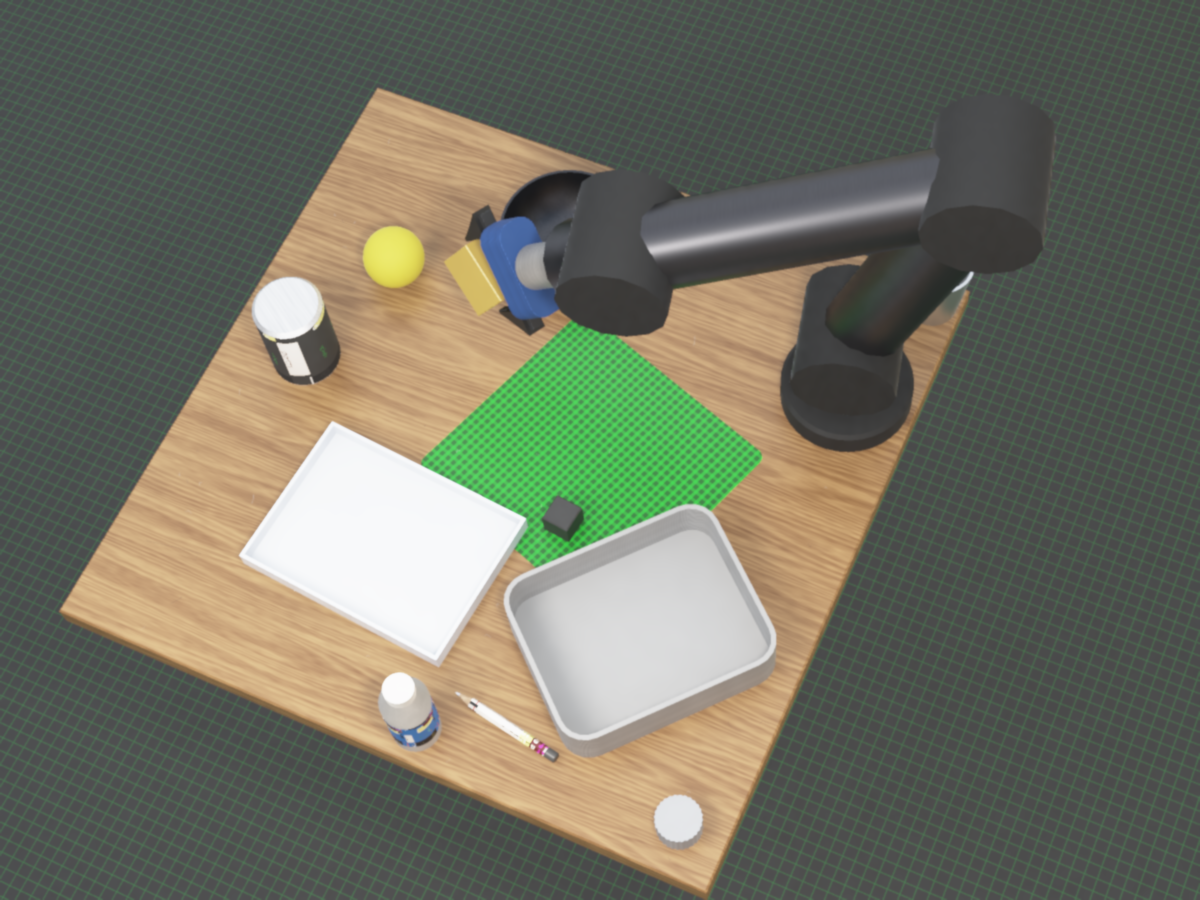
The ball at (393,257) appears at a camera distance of 2.14 metres.
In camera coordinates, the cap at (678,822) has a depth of 1.88 metres.
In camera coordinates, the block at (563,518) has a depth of 2.02 metres.
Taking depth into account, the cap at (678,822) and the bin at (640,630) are 0.21 metres apart.
